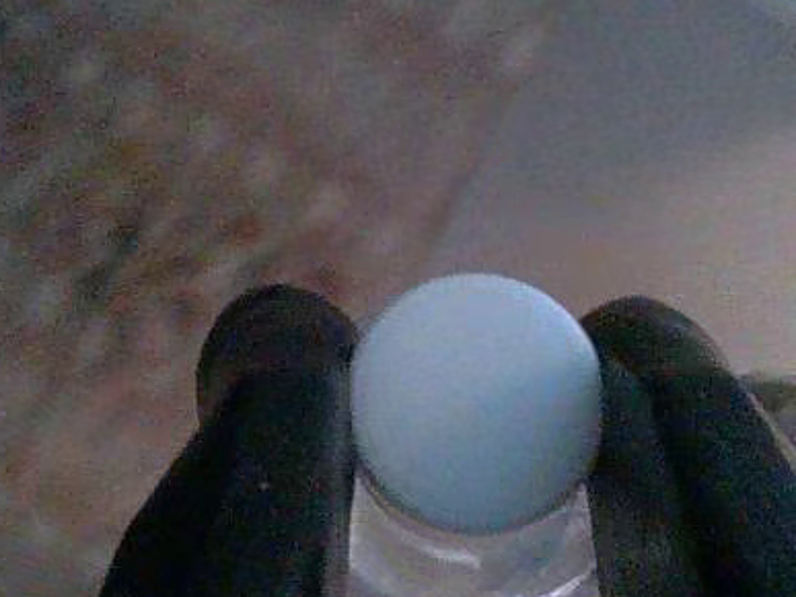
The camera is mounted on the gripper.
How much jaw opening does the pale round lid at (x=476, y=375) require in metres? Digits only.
0.026
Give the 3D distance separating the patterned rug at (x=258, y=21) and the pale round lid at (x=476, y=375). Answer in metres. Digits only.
0.630
